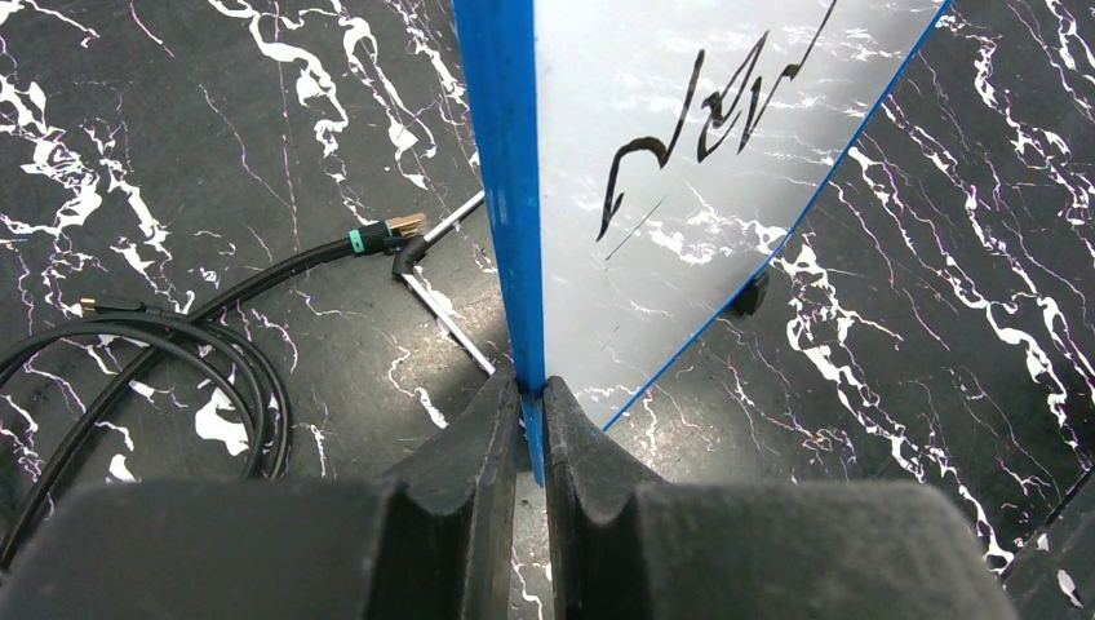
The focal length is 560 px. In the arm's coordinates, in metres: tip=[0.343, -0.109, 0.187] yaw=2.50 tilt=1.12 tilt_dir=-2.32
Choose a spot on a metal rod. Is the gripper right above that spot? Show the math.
Metal rod: at (408, 278)
Spot straight below the gripper: (528, 381)
Offset right in the image ≈ -0.034 m
Offset up in the image ≈ 0.076 m
Image right, in the arm's axes = (cos(yaw), sin(yaw)) = (cos(2.50), sin(2.50)) = (-0.801, 0.598)
Image up, in the arm's axes = (-sin(yaw), cos(yaw)) = (-0.598, -0.801)
Move = offset right * image right + offset up * image up = -0.034 * (-0.801, 0.598) + 0.076 * (-0.598, -0.801) = (-0.018, -0.081) m
Target = tip + move = (0.343, -0.109) + (-0.018, -0.081) = (0.325, -0.190) m
Distance to move = sqrt((-0.018)^2 + (-0.081)^2) = 0.083 m
Lined up (within 0.02 m)? 0.083 >= 0.02, so no
